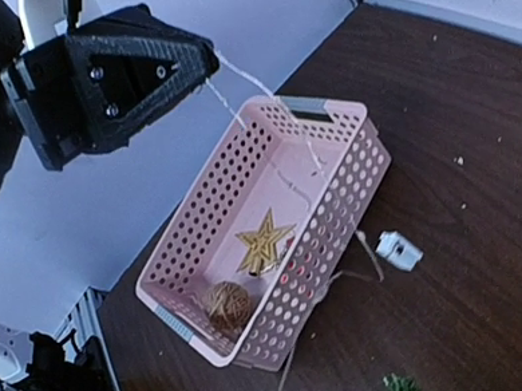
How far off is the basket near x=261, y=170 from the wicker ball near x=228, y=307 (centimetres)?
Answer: I get 21.3 cm.
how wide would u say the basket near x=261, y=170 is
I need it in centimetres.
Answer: Somewhere near 29.8 cm.
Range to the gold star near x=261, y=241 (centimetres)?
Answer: Roughly 56.2 cm from the viewpoint.
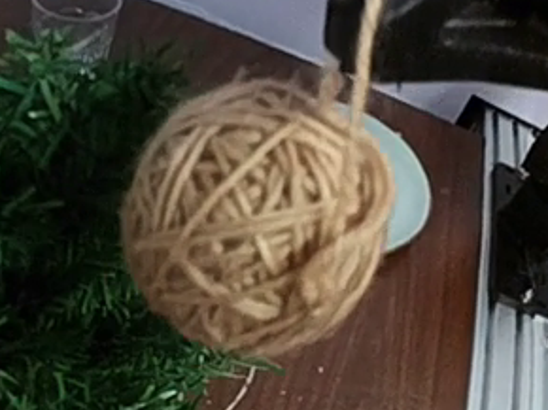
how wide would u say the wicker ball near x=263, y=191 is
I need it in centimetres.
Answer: Somewhere near 4.5 cm.
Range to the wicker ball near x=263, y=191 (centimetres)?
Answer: Roughly 10.1 cm from the viewpoint.
